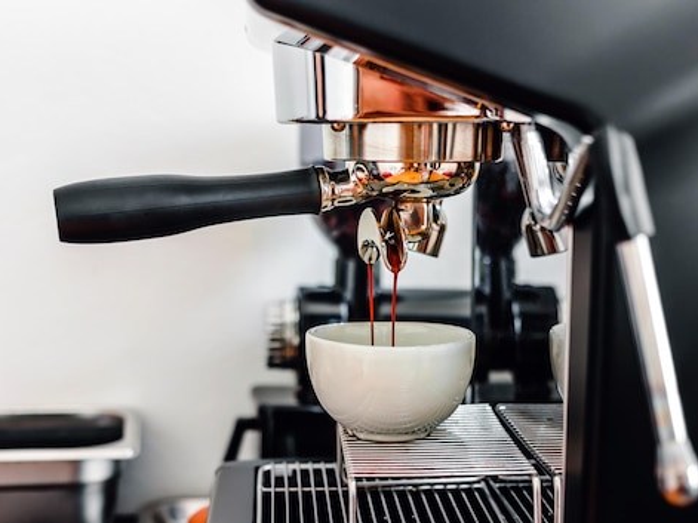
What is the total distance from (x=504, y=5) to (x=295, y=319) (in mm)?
462

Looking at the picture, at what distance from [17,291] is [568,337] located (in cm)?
59

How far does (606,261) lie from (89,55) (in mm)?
600

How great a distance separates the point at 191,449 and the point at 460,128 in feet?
1.67

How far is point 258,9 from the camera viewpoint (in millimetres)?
364

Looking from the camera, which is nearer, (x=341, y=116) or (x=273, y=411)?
(x=341, y=116)

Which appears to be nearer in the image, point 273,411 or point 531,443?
point 531,443

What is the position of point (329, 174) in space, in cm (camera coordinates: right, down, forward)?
(-1, -5, 53)

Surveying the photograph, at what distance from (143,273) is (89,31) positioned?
214 mm

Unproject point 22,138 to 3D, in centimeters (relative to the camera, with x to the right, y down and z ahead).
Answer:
(-28, -11, 84)

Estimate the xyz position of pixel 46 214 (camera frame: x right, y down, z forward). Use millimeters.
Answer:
(-264, -41, 850)

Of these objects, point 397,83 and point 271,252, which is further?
point 271,252

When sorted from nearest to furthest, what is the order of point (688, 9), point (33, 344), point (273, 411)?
point (688, 9) → point (273, 411) → point (33, 344)

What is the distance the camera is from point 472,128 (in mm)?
487

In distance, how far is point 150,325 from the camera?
2.85ft

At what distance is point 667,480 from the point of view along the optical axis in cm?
31

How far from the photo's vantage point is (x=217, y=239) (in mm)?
870

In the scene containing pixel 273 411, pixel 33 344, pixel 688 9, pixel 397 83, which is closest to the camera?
pixel 688 9

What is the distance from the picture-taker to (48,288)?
0.86 meters

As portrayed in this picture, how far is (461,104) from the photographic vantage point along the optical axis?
46cm

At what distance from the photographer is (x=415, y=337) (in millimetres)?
610

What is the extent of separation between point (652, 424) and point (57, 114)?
63cm

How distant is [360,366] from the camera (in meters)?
0.52
